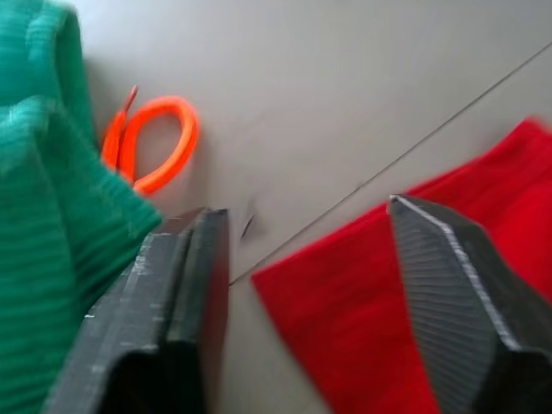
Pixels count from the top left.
**Question:** Can you tell me whether the spot at (136, 262) or the spot at (456, 175) is closer to the camera?
**Answer:** The spot at (136, 262)

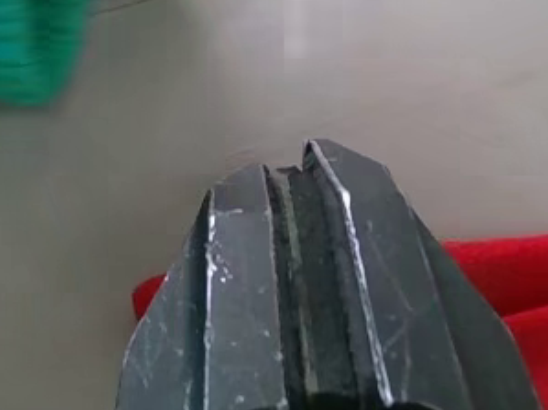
**Question:** Can you tell me whether the spot at (334, 52) or the spot at (279, 306) is closer to the camera?
**Answer:** The spot at (279, 306)

